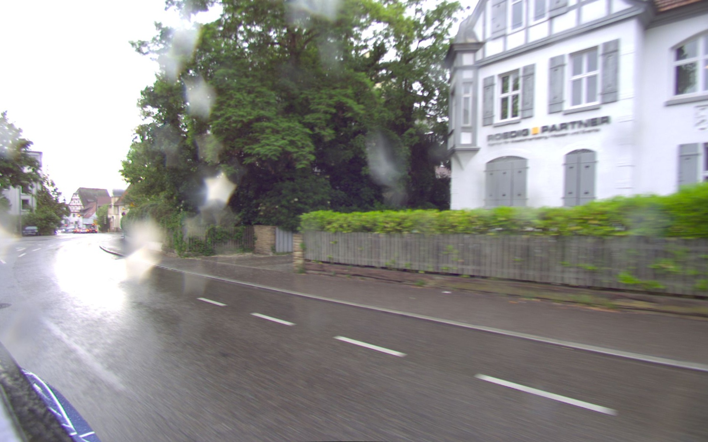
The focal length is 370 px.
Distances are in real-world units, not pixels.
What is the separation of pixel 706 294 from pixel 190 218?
1765 cm

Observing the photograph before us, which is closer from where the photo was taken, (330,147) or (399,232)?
(399,232)

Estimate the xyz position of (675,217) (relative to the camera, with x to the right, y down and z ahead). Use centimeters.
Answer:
(468, -3, 527)

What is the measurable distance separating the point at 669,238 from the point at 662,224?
8.8 inches

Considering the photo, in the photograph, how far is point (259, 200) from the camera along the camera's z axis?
16.5 meters

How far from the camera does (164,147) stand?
1651 cm

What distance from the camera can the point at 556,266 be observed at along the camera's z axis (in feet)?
20.8

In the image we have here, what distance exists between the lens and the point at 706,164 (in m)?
11.4

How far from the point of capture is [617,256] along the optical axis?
224 inches

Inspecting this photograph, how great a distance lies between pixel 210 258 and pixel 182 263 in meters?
1.35

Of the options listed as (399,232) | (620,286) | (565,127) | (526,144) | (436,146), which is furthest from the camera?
(436,146)

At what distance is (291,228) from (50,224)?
67618 mm

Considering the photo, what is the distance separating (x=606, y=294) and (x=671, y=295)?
0.77 meters

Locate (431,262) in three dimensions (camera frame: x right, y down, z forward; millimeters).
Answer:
(1745, 877, 7766)

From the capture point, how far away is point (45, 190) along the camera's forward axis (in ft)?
214

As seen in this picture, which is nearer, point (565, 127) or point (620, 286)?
point (620, 286)

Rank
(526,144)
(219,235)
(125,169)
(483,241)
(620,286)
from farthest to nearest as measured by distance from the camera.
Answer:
(125,169) > (219,235) > (526,144) > (483,241) > (620,286)

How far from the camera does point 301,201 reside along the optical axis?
51.7 ft

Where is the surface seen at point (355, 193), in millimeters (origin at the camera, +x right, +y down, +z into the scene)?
(384, -1383, 19728)

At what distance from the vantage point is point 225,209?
17484mm

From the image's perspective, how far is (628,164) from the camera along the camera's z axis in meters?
11.8

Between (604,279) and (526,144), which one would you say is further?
(526,144)

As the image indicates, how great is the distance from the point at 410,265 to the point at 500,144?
945cm
